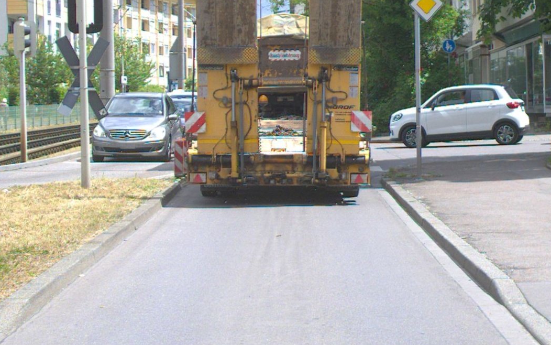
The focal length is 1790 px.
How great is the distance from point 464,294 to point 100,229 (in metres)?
6.01

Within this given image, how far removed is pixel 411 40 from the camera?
58813 mm

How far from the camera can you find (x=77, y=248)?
16.5 metres

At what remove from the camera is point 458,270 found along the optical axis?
15.5 metres

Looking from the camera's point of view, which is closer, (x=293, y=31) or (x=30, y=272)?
(x=30, y=272)

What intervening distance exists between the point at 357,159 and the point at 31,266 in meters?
9.74

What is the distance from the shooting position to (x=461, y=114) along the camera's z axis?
45920 millimetres

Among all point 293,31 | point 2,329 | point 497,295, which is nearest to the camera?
point 2,329

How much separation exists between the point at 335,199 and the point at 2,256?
32.4 feet

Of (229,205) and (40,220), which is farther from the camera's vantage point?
(229,205)

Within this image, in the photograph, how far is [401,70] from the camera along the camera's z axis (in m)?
58.7

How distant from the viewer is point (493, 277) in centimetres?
1446

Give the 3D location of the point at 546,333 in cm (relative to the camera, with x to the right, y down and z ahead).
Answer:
(172, 102, 1140)

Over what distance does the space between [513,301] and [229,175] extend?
11755 millimetres

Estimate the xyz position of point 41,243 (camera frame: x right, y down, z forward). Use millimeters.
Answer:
(-2240, 677, 17260)

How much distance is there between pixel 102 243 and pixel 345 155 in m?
7.78

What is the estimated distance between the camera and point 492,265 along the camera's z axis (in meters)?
14.9

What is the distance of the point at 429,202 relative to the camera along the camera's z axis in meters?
23.2

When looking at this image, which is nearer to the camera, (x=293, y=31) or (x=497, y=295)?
(x=497, y=295)

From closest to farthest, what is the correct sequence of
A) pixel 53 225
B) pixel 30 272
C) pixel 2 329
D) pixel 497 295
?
pixel 2 329
pixel 497 295
pixel 30 272
pixel 53 225

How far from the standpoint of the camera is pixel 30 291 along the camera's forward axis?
13046mm

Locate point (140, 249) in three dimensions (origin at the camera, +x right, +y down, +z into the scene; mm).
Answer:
(-1322, 751, 17588)

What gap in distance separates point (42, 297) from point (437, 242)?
22.0ft
